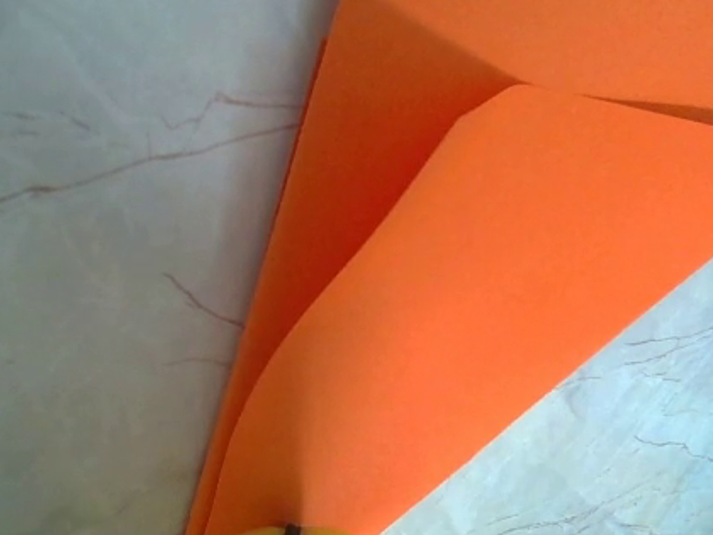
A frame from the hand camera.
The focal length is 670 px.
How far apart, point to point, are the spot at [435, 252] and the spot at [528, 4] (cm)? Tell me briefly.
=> Somewhere around 2.8 centimetres.
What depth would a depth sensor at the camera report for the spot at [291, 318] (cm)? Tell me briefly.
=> Looks like 7.3 centimetres.
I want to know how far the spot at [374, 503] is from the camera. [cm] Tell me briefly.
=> 9.7 centimetres.
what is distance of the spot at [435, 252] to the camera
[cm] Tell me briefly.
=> Depth: 8.2 centimetres.
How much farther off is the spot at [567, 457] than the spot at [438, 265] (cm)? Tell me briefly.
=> Something like 4.6 centimetres.
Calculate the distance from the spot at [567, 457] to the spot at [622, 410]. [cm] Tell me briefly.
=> Roughly 1.5 centimetres in a straight line.
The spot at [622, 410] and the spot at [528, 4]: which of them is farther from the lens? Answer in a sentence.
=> The farther one is the spot at [622, 410].
